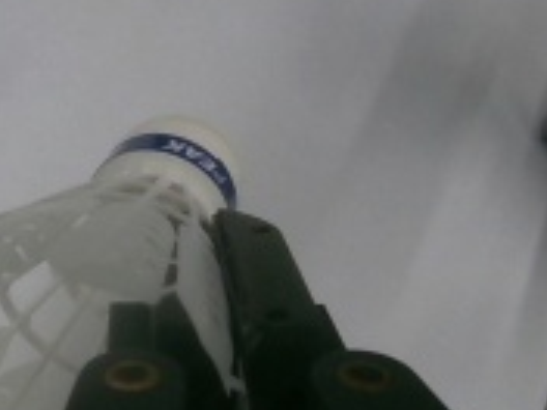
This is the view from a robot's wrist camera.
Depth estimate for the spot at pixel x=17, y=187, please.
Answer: approx. 0.205 m
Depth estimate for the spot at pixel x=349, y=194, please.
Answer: approx. 0.273 m
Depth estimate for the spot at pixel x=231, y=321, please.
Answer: approx. 0.088 m
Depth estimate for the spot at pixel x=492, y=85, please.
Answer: approx. 0.335 m
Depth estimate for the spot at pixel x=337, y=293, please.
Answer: approx. 0.256 m
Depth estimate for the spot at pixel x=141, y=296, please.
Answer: approx. 0.092 m
